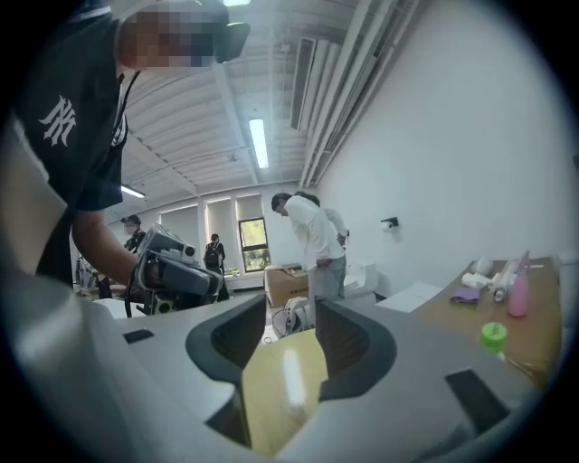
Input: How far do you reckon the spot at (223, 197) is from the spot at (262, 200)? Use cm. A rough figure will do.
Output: 103 cm.
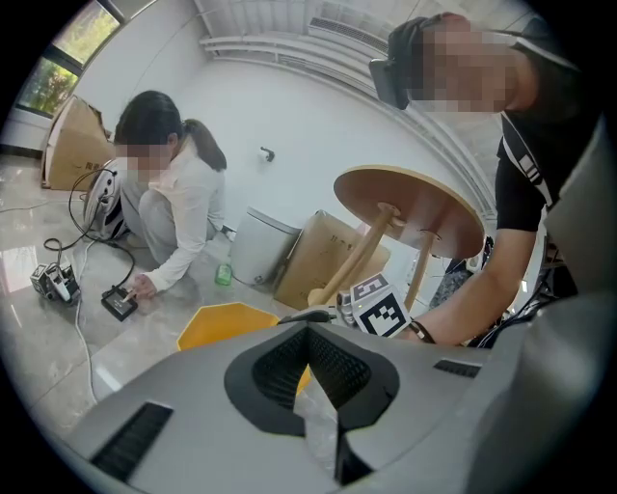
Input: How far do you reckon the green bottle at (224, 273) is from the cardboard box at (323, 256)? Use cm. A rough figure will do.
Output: 62 cm.
